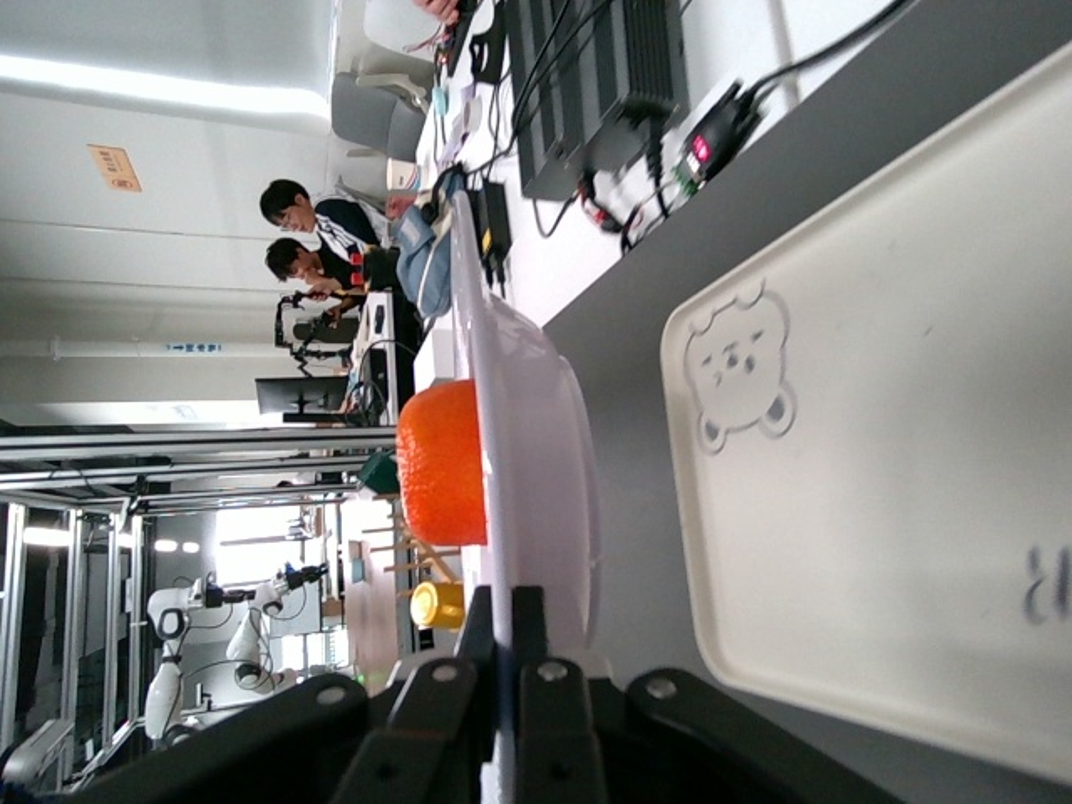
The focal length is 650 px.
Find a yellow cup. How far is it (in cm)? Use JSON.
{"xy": [438, 603], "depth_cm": 96.5}
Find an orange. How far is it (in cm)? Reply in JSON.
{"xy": [441, 478], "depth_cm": 18.4}
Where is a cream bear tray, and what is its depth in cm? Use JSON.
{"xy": [868, 381], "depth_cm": 33.7}
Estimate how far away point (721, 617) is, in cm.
45.1
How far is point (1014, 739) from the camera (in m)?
0.27
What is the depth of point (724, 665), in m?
0.44
